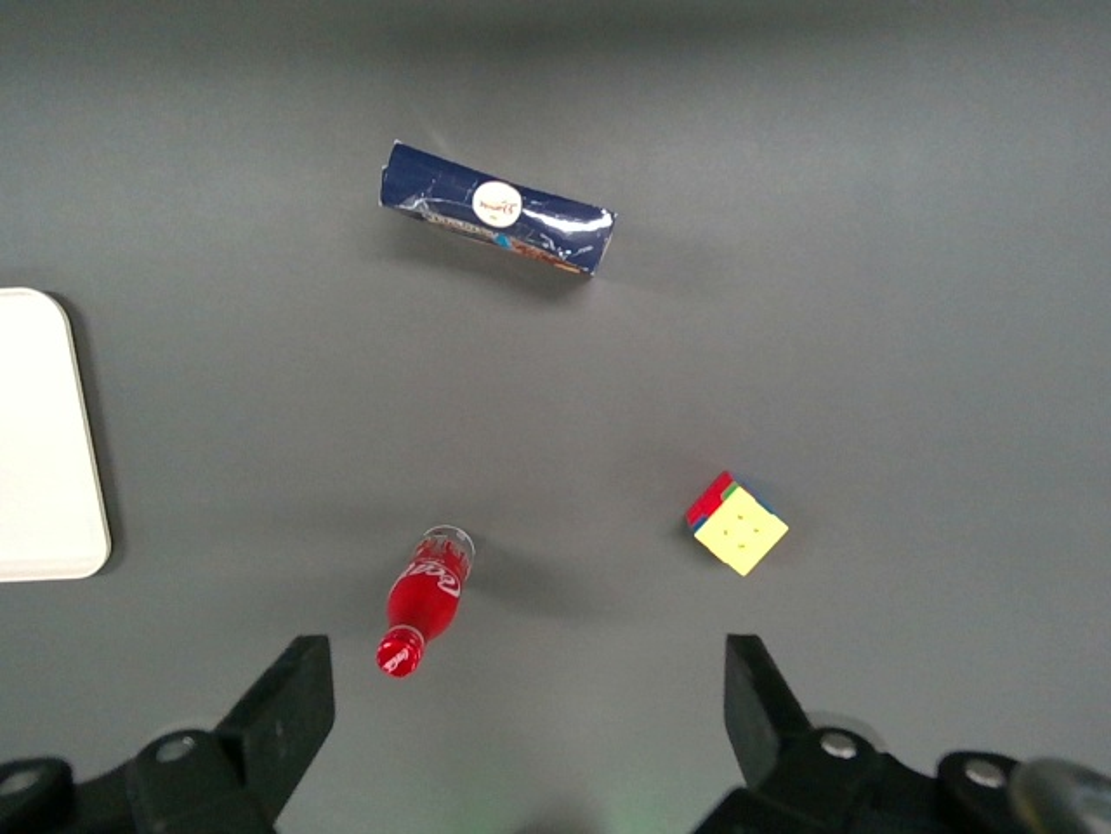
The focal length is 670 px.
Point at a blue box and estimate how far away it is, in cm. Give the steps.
Position in the image: (545, 226)
Edges: (383, 173), (606, 246)
Size in the image = sqrt((606 - 383)**2 + (246 - 173)**2) = 235 px
Physical size ~ 15.5 cm
Depth = focal length * physical size / size in the image = 670 * 15.5 / 235 = 44.2 cm
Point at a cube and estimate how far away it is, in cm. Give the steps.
Position in the image: (731, 522)
Edges: (703, 496), (766, 553)
Size in the image = sqrt((766 - 703)**2 + (553 - 496)**2) = 85 px
Physical size ~ 7.0 cm
Depth = focal length * physical size / size in the image = 670 * 7.0 / 85 = 55.2 cm
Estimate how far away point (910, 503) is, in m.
0.604
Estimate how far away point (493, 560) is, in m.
0.620
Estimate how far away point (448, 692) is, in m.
0.646
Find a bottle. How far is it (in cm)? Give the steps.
Position in the image: (422, 603)
Edges: (393, 586), (453, 616)
Size in the image = sqrt((453 - 393)**2 + (616 - 586)**2) = 67 px
Physical size ~ 5.1 cm
Depth = focal length * physical size / size in the image = 670 * 5.1 / 67 = 51.0 cm
